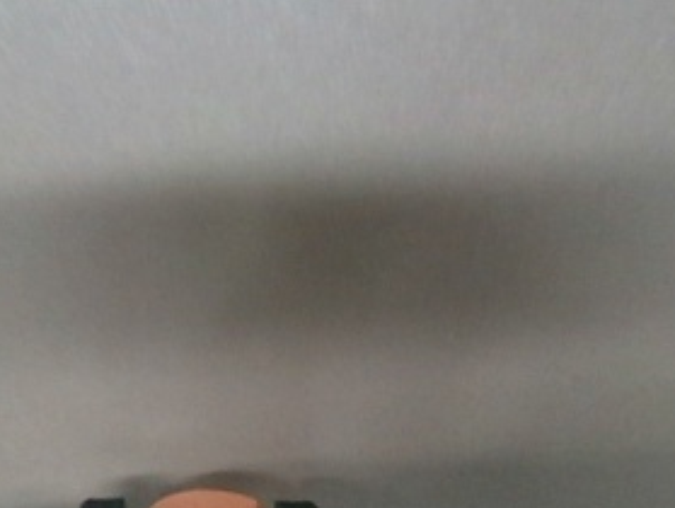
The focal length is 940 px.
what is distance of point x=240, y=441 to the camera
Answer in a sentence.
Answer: Point x=240, y=441 appears at a camera distance of 6.6 in.
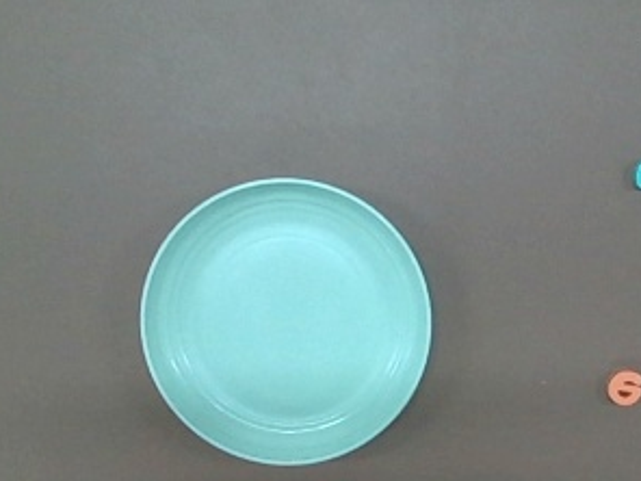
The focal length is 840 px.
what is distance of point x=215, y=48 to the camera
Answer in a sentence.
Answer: Point x=215, y=48 appears at a camera distance of 23.1 in.
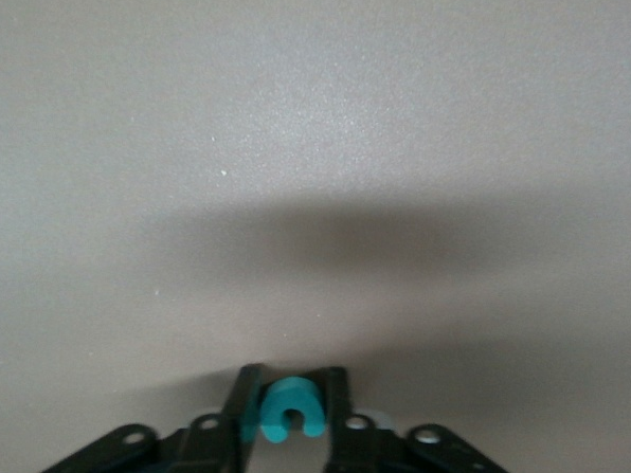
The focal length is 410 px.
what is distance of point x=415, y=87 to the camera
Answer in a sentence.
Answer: Point x=415, y=87 appears at a camera distance of 5.4 in.
